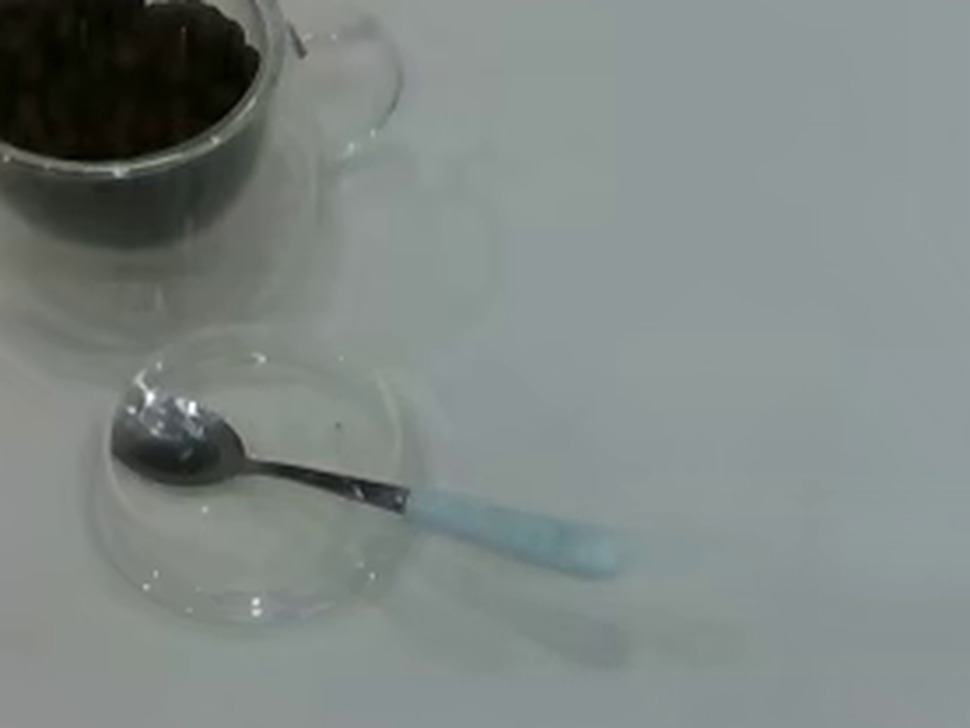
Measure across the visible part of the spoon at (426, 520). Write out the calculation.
Real size: about 13.2 cm
Endpoints: (115, 422), (602, 576)
Apparent size = sqrt((602 - 115)^2 + (576 - 422)^2) = 511 px
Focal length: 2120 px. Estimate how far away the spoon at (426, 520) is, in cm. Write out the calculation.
Distance from the camera = focal length * real size / apparent size = 2120 * 13.2 / 511 = 54.8 cm
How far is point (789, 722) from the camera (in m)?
0.53
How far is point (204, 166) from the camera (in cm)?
52.1
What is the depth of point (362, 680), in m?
0.52
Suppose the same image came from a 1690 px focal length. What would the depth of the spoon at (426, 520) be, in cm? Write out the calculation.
Distance from the camera = focal length * real size / apparent size = 1690 * 13.2 / 511 = 43.7 cm
